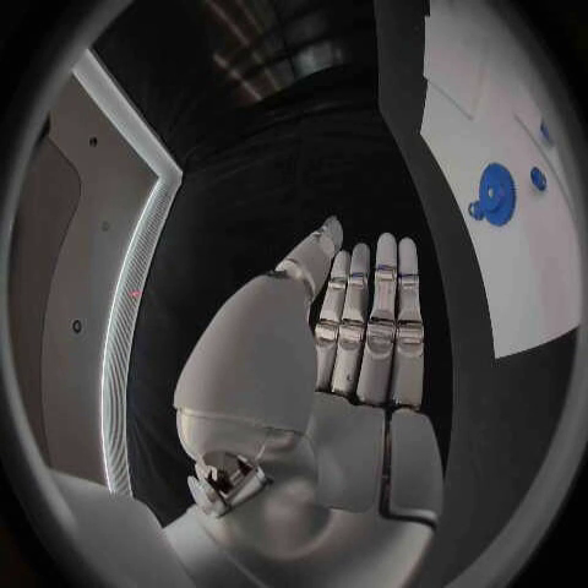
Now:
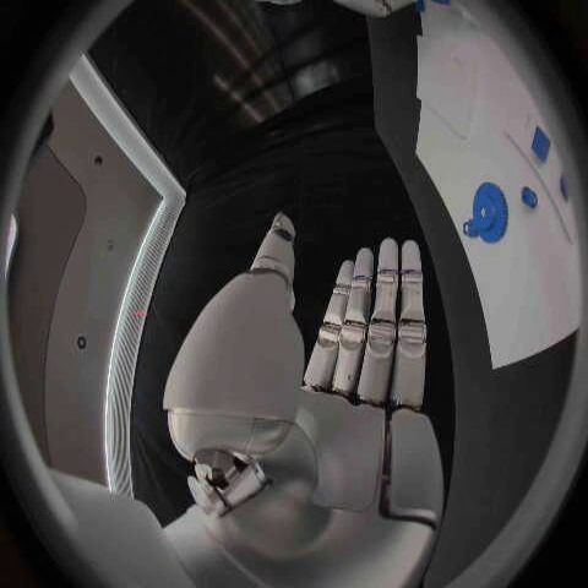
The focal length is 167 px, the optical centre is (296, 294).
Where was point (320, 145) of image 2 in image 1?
[321, 125]
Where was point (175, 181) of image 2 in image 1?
[172, 161]
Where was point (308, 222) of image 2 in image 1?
[306, 201]
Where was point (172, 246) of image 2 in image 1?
[168, 227]
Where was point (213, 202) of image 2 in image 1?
[210, 181]
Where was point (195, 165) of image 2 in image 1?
[192, 144]
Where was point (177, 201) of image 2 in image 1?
[173, 180]
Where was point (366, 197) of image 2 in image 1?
[367, 179]
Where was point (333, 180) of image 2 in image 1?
[334, 161]
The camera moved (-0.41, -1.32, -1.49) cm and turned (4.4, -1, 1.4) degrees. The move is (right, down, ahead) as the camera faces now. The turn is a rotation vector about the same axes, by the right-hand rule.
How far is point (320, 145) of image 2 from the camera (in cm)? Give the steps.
In image 1: (321, 125)
Lens distortion: too large to triangulate
Depth ≈ 97.6 cm
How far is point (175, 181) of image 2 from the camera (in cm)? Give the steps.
In image 1: (172, 161)
Lens distortion: too large to triangulate
Depth ≈ 152.1 cm
